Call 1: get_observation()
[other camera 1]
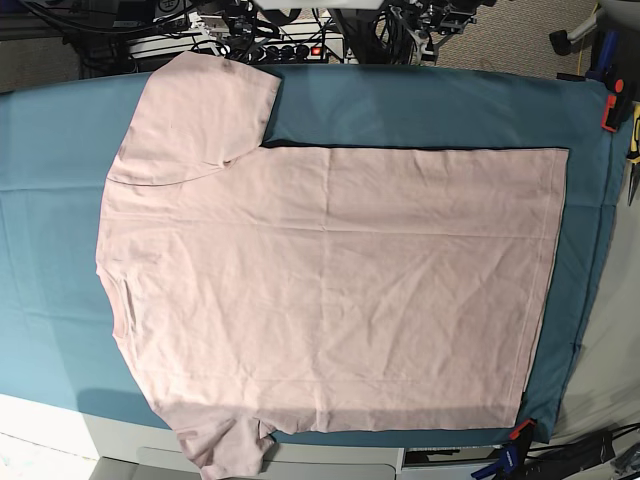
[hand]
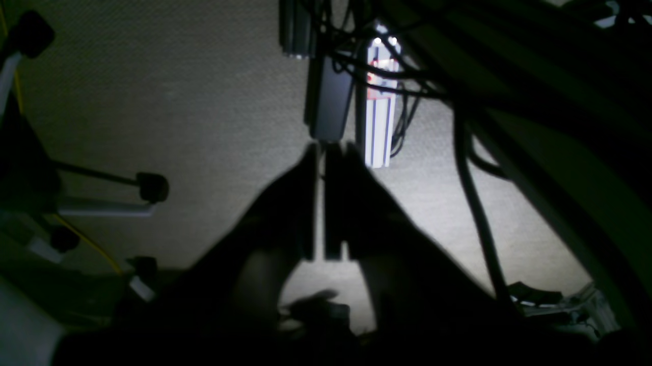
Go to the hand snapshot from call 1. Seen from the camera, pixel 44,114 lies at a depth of 0.611m.
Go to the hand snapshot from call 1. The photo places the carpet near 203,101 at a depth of 0.594m.
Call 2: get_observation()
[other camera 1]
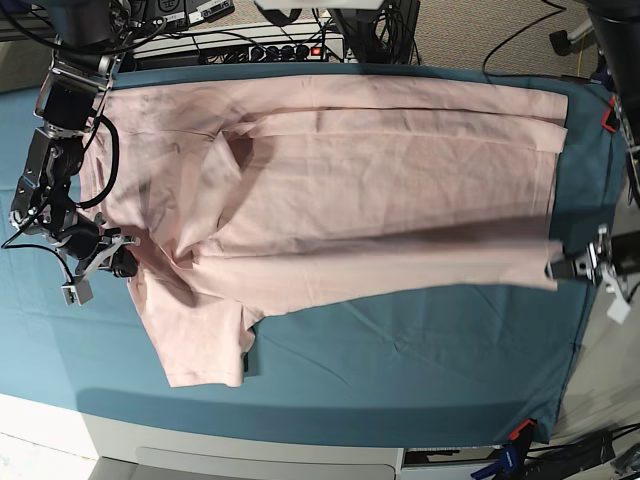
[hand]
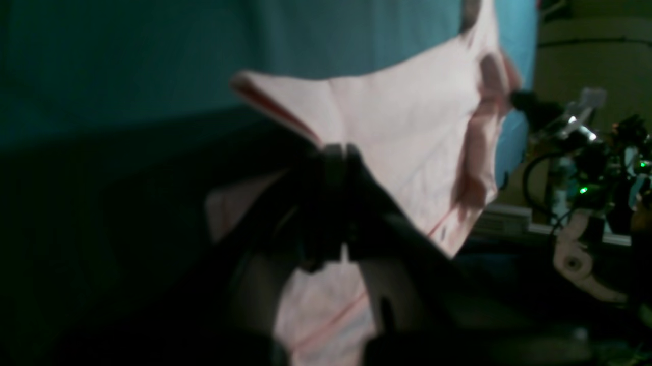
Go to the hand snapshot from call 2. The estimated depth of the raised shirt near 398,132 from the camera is 0.303m.
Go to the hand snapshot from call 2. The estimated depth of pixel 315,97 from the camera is 0.215m.
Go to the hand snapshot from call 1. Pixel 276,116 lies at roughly 0.622m from the camera.
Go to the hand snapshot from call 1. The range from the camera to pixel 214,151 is 0.680m.
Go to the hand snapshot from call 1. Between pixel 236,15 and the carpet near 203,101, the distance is 0.191m.
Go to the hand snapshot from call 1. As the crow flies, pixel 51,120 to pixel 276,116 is 0.520m.
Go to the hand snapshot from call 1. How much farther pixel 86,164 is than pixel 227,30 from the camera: 0.193m.
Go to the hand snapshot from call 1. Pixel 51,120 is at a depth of 0.622m.
